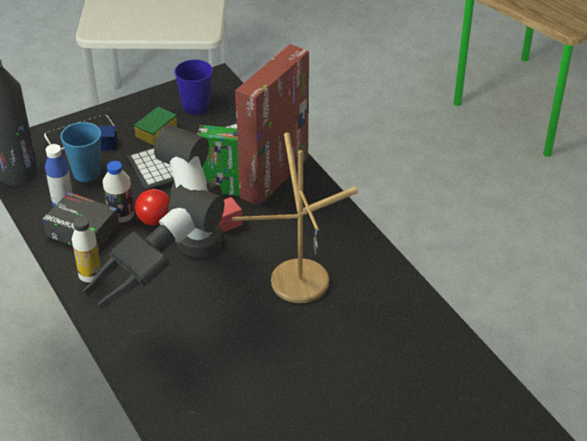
Q: Need depth of the box located at (221, 158) from the camera.
A: 2.43 m
Q: How far off is the box located at (221, 158) from the point at (497, 192)?
A: 1.37 m
Q: Tell me the distance from the viewpoint to the bottle located at (119, 191).
A: 2.37 m
Q: Estimate depth: the point at (285, 157).
A: 2.49 m
Q: Compare the depth of the point at (265, 85) and the point at (497, 192). Which is farther?
A: The point at (497, 192)
Q: Find the distance between the point at (436, 66) and the bottle located at (119, 191).
A: 1.95 m
Q: How far does the point at (436, 66) lie from the point of view of this shot?
A: 4.03 m
Q: Looking at this photo, is the point at (78, 106) or the point at (93, 170) farther from where the picture was taken?
A: The point at (78, 106)
